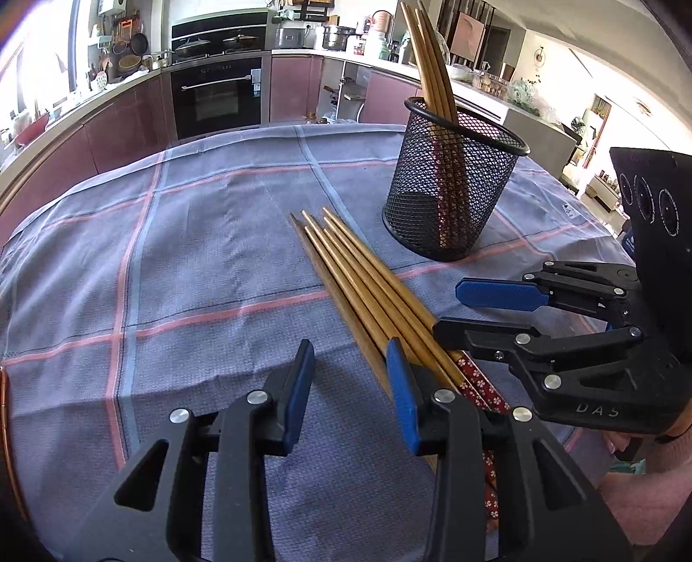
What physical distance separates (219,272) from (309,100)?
7.993ft

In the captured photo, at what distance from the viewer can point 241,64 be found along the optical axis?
1475mm

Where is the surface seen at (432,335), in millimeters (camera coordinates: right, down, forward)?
(47, 31, 141)

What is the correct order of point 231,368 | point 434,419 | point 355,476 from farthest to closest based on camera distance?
point 231,368
point 355,476
point 434,419

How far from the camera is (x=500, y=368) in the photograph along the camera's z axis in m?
0.137

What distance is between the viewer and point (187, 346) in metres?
0.120

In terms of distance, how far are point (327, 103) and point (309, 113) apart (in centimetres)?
42.1

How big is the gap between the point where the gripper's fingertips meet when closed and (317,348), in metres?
0.016

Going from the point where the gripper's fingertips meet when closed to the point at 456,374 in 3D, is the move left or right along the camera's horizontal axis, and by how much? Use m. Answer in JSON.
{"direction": "right", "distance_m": 0.057}

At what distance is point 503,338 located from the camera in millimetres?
106

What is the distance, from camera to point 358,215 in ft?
0.691

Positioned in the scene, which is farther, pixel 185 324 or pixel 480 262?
pixel 480 262

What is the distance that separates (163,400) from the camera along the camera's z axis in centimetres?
9.7

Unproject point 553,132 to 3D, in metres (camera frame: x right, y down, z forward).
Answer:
(0.747, -0.537, 0.640)

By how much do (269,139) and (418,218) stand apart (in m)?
0.206

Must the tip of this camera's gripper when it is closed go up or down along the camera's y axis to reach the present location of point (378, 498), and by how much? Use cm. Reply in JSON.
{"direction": "down", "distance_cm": 6.2}

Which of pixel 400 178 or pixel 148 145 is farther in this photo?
pixel 148 145

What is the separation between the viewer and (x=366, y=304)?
0.150 m

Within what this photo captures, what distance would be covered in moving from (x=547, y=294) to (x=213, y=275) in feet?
0.668

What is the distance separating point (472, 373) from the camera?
0.126 m

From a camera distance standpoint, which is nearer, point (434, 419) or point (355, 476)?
point (434, 419)

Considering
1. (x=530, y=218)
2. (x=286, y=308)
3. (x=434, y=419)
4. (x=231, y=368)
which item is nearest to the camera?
(x=434, y=419)

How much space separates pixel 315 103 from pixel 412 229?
229.9cm

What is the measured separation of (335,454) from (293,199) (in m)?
0.187

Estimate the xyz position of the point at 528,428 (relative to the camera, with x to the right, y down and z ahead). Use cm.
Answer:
(5.3, 4.4, 5.6)

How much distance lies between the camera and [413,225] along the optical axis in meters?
0.183

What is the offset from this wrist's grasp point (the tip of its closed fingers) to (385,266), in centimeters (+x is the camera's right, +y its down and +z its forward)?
(2.4, -4.4, 4.3)
